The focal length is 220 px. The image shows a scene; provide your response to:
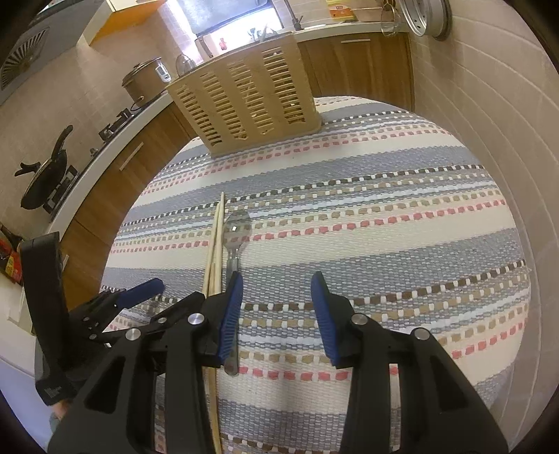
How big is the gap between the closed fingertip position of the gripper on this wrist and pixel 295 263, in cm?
5.7

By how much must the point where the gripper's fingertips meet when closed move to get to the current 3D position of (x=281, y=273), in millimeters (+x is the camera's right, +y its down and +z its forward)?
(1, 3, 55)

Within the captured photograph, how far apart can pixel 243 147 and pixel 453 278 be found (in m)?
0.310

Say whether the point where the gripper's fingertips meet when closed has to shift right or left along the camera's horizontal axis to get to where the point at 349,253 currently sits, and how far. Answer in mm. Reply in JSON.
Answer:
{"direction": "right", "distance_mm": 58}

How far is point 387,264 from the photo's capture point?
6.14 inches

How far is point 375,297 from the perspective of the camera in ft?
0.477

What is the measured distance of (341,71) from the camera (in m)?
0.835

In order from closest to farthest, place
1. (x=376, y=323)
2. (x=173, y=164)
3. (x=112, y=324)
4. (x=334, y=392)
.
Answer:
(x=376, y=323)
(x=334, y=392)
(x=112, y=324)
(x=173, y=164)

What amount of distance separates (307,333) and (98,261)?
0.699 meters

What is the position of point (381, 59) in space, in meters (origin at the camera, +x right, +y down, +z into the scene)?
(0.493, -0.808, 0.707)

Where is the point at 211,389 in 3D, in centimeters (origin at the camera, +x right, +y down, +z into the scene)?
(-5.7, 13.8, 13.8)

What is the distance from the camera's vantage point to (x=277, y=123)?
0.890 feet

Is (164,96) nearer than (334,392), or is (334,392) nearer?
(334,392)

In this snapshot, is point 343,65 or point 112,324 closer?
point 112,324

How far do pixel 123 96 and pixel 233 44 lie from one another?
92.4 centimetres

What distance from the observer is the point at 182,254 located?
236mm

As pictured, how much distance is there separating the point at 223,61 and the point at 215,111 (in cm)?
7.9

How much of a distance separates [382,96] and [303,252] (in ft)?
3.689

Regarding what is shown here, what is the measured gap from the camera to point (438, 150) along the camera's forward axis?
0.194m

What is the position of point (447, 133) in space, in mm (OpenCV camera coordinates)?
(228, -126, 203)

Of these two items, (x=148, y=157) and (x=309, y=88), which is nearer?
(x=309, y=88)

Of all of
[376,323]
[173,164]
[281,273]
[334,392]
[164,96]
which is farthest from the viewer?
[164,96]

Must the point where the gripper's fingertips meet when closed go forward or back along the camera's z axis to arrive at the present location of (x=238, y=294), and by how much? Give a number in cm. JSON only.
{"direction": "back", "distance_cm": 2.5}

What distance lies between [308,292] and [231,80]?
251 mm

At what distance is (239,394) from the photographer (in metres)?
0.133

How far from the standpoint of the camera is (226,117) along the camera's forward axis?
26.5 cm

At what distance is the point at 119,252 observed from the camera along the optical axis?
0.293 metres
